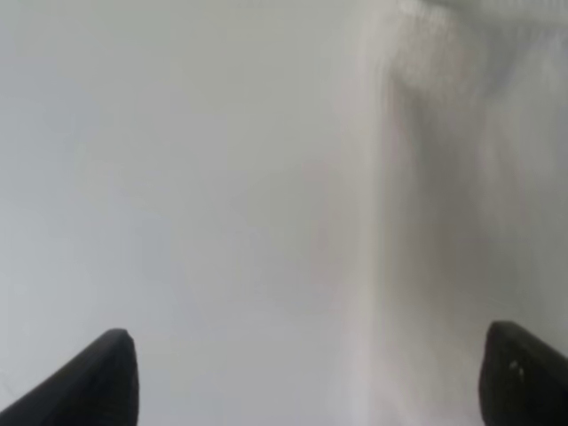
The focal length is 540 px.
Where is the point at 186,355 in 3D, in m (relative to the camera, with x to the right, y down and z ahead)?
(-0.038, 0.052, 0.201)

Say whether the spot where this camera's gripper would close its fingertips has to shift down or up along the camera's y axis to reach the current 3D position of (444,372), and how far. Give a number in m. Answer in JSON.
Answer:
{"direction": "down", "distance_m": 0.026}

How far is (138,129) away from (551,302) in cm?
16.0

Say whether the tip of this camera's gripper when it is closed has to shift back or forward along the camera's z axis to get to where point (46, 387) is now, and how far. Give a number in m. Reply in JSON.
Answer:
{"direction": "back", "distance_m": 0.030}

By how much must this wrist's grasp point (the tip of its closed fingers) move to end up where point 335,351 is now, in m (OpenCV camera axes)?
(0.014, 0.021, 0.080)

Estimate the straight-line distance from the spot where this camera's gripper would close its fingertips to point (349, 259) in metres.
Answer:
0.08

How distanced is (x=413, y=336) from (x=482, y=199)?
0.06 metres

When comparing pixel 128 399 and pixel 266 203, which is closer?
pixel 128 399

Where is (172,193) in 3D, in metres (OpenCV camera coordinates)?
(-0.043, -0.008, 0.199)

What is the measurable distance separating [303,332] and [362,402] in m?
0.03

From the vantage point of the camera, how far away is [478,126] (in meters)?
0.18

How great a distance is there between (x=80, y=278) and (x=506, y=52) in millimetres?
171

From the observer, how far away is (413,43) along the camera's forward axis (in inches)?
7.49

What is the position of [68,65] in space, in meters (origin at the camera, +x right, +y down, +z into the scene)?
(-0.080, -0.055, 0.197)

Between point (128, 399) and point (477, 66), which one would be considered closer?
point (128, 399)

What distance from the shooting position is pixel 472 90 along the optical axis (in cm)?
18.6

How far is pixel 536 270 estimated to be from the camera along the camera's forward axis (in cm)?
19.1

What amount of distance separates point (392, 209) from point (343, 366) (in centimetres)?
6.2

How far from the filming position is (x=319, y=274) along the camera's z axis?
0.20m

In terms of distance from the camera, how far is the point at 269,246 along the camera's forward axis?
20.1 centimetres

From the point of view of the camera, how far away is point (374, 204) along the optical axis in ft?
0.65

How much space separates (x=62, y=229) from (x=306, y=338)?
9.8cm

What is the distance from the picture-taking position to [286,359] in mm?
203

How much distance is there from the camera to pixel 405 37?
0.19 m

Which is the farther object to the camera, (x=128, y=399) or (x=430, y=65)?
(x=430, y=65)
